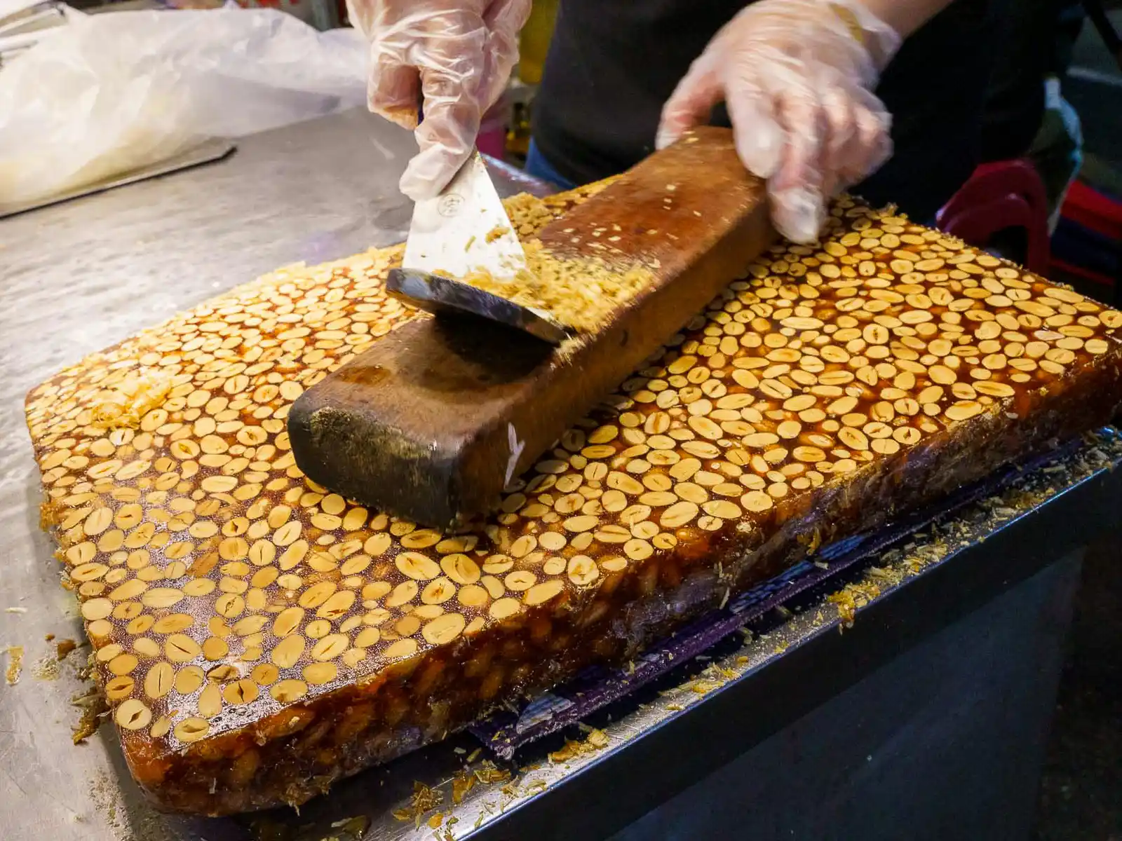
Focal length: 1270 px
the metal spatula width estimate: 8.4 cm.
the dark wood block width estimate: 8.2 cm.
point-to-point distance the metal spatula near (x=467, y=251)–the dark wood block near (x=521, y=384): 11.4 cm.
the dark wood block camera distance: 69.3 cm.
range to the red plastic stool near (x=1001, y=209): 132.7 cm.
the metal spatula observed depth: 76.4 cm.
